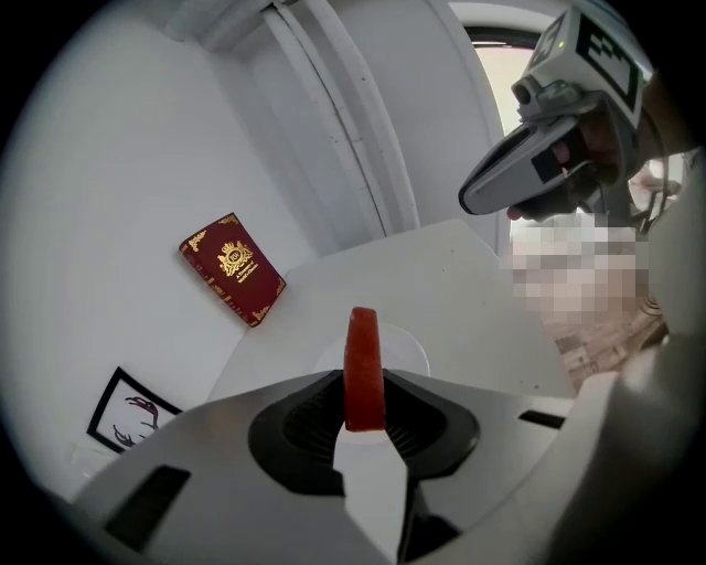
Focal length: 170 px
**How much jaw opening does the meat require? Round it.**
Probably around 2 cm.

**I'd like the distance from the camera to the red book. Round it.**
37 cm.

